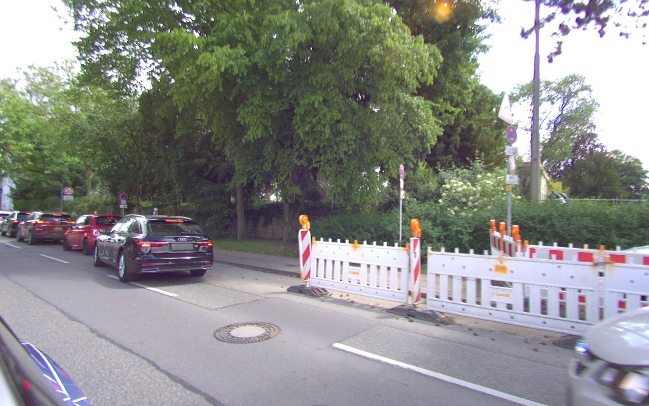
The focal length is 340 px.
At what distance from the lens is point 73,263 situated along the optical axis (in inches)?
385

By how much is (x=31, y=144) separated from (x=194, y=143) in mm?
28602

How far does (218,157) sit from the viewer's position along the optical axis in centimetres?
1929

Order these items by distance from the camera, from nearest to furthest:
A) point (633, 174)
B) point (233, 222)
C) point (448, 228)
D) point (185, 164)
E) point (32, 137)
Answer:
point (448, 228)
point (185, 164)
point (233, 222)
point (32, 137)
point (633, 174)

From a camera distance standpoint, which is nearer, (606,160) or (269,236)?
(269,236)

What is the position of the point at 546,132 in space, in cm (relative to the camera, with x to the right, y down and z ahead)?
(4328, -1283, 6435)

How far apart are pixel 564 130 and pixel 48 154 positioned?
76.7 metres

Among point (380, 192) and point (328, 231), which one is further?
point (380, 192)

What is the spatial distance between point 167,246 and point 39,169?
136 feet

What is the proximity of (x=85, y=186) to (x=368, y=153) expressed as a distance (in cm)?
3831

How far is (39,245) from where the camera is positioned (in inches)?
612

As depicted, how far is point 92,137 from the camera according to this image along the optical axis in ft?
62.1

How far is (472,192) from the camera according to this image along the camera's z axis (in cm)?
1062

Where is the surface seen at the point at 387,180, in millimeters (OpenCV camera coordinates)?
(2758, -828, 13678)

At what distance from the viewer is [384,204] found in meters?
16.0

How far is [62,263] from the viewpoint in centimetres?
973

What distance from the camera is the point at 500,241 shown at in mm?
7396

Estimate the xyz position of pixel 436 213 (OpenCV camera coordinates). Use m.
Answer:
(3.69, 0.37, 10.60)

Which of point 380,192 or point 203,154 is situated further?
point 203,154

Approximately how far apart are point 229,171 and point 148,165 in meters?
6.86

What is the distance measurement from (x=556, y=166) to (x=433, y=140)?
264 ft

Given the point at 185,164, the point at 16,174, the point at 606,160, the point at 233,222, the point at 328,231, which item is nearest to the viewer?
the point at 328,231

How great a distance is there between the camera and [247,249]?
536 inches
